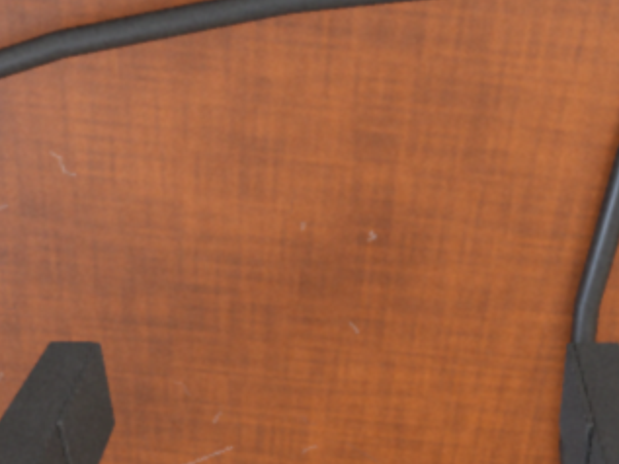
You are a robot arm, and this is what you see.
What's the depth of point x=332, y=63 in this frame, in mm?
approximately 208 millimeters

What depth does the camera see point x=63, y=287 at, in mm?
approximately 244 millimeters

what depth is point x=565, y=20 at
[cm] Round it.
approximately 20 centimeters

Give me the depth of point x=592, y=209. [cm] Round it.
approximately 22 centimeters

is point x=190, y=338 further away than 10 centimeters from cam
yep

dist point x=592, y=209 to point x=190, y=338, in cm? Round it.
approximately 10 centimeters

